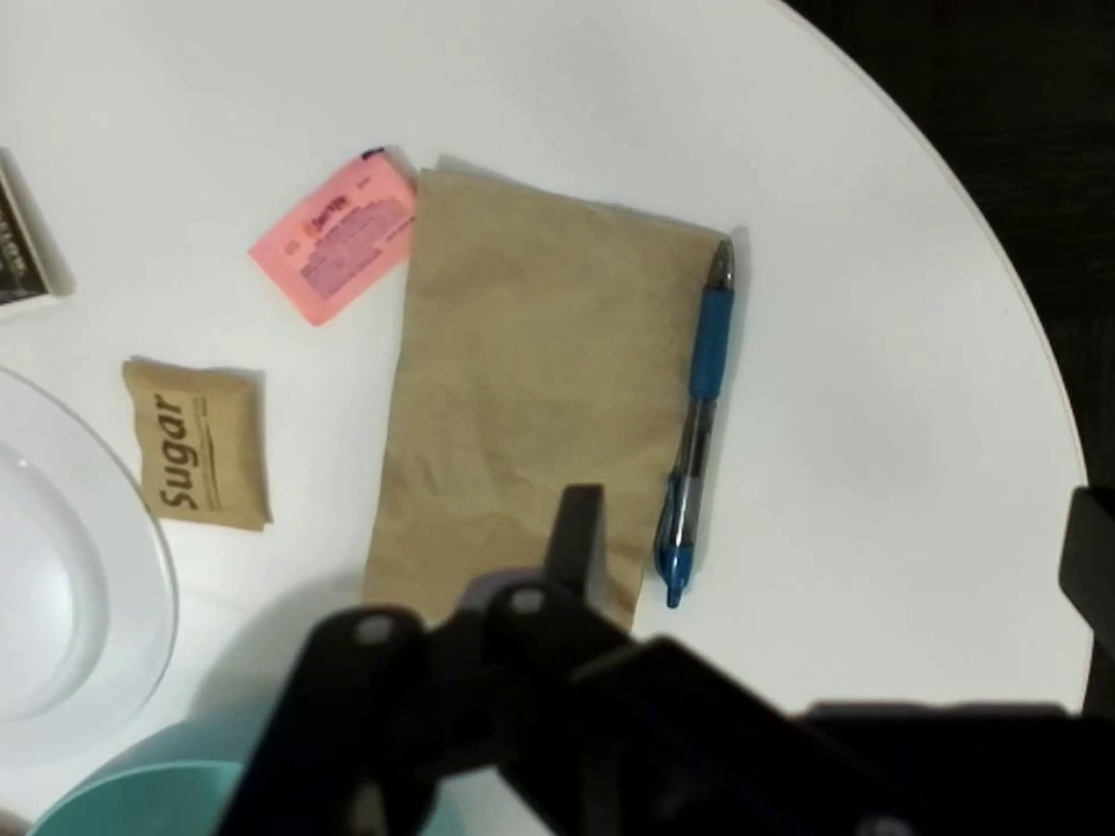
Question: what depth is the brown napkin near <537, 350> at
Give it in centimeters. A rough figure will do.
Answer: That's 29 cm.

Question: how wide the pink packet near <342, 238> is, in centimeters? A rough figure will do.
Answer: Probably around 3 cm.

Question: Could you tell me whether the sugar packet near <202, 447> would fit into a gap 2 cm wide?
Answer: No.

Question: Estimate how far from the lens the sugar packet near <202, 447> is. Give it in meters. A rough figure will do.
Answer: I'd say 0.31 m.

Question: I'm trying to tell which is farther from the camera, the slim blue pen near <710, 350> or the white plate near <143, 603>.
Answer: The white plate, by depth.

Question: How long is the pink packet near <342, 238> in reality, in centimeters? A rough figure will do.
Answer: It's 6 cm long.

